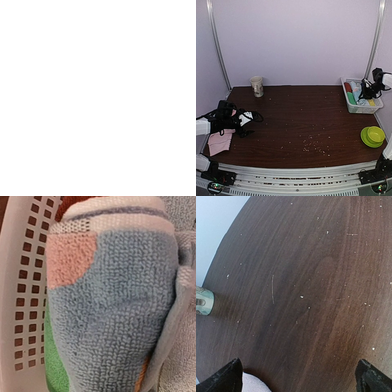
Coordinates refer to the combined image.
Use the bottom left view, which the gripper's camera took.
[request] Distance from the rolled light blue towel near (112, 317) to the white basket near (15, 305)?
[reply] 9.2 cm
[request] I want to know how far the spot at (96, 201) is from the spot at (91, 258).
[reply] 2.4 cm
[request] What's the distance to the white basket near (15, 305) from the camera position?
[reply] 13.3 cm
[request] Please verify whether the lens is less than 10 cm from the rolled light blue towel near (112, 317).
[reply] Yes
